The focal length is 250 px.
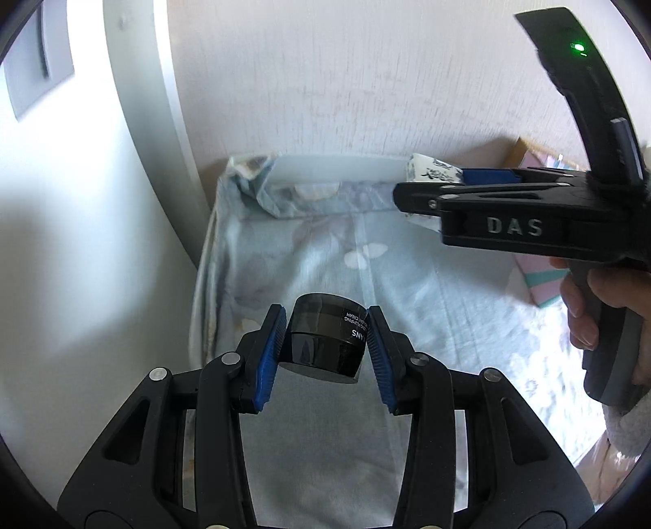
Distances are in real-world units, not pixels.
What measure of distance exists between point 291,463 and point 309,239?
19.0cm

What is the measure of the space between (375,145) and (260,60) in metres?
0.140

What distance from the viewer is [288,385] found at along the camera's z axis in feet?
0.529

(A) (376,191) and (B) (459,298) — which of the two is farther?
(A) (376,191)

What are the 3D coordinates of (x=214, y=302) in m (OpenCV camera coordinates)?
(-0.082, 0.033, 0.174)

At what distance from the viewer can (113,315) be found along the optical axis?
12.6cm

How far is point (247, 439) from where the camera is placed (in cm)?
13.5

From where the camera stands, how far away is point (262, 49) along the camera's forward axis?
0.461 feet

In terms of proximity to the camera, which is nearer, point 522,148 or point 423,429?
point 423,429

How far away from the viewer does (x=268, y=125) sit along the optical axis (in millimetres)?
205

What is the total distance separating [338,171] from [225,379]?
23.2cm

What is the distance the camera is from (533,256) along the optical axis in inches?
8.05

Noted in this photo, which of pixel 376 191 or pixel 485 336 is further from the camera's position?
pixel 376 191

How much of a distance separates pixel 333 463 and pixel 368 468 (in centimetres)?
2.5

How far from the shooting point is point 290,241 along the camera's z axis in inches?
9.11

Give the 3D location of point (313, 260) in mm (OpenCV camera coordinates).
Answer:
(-9, 1, 221)

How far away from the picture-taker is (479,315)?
19.6 centimetres

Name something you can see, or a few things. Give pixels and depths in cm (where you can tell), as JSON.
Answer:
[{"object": "textured wall", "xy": [346, 81], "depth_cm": 17.5}, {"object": "green light", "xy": [578, 48]}, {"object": "white rail", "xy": [338, 167], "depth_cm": 25.1}, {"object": "black jar", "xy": [326, 342], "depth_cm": 9.8}, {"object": "pale blue floral cloth", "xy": [407, 305], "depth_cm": 20.1}]
